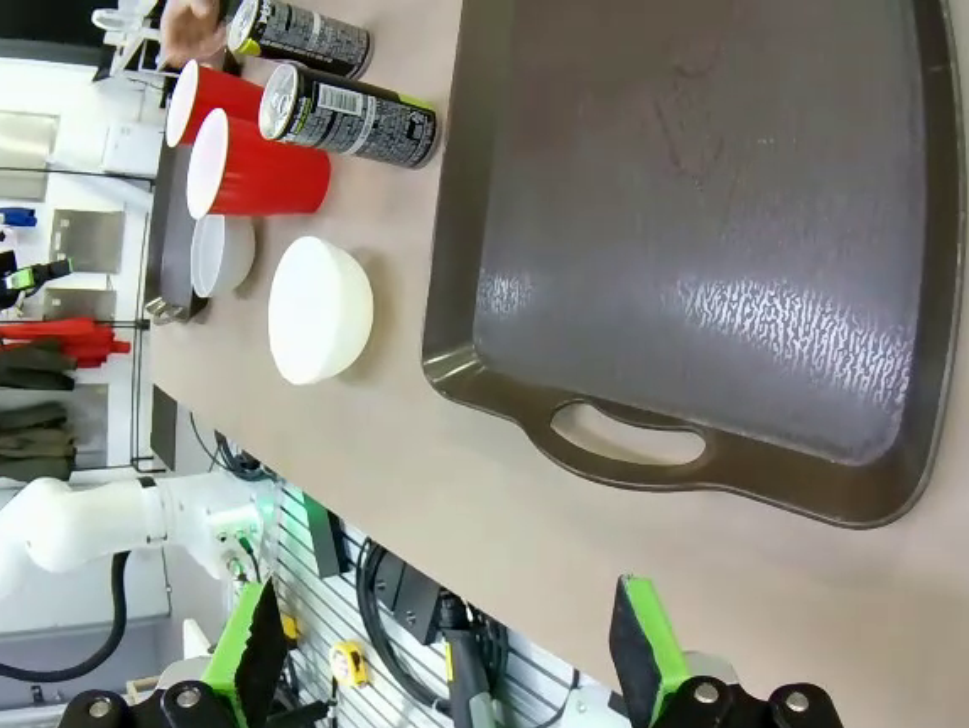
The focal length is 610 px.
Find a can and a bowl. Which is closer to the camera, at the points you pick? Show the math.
Can: pixel (311, 108), depth ~ 33.3 cm
Bowl: pixel (321, 291), depth ~ 43.8 cm
Compare the depths: 33.3 < 43.8
Closer to the camera: can
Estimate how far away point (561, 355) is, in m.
0.32
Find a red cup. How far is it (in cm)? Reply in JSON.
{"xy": [243, 176], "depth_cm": 45.1}
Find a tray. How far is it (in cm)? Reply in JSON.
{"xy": [701, 218], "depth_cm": 25.3}
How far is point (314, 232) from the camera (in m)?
0.54
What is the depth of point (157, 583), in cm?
410.1
